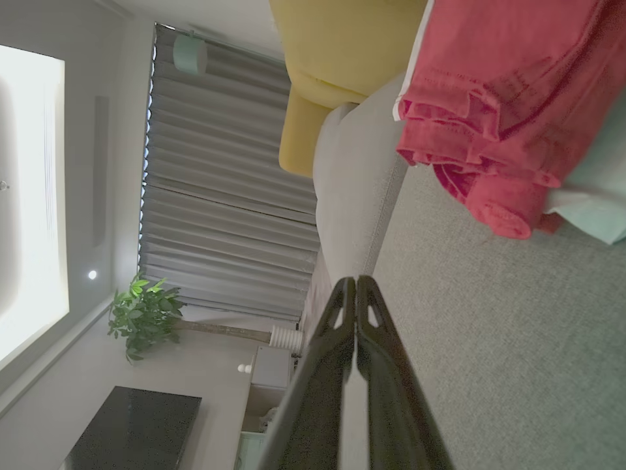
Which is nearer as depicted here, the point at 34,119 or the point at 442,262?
the point at 442,262

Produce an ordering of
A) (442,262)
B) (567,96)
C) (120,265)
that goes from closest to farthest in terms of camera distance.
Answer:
1. (567,96)
2. (442,262)
3. (120,265)

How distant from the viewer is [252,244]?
3.896 m

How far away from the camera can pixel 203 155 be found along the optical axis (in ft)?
11.872

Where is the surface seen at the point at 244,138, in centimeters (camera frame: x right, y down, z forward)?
(-70.3, -100.3, 355.8)

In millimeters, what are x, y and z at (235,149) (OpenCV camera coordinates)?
(-806, -889, 3595)

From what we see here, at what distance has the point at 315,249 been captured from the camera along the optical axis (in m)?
3.897

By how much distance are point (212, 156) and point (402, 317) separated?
3.643 m

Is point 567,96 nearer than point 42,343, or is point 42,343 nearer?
point 567,96

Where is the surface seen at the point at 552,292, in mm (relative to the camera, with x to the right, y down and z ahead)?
(109, 25, 132)

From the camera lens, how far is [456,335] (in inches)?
7.44

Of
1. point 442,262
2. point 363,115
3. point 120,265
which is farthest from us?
point 120,265

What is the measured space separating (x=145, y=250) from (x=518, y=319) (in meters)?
4.294

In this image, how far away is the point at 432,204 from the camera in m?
0.270

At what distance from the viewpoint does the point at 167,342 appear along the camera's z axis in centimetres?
340.6

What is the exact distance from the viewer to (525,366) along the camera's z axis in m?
0.135

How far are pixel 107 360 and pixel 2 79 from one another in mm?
2263

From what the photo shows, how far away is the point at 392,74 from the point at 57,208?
294.9 cm

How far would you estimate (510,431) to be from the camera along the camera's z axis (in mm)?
134

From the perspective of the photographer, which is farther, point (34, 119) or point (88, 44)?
point (88, 44)

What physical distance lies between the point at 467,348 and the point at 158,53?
3.963 m

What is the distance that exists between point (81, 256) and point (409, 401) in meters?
3.990

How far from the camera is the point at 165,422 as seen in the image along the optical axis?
2486mm
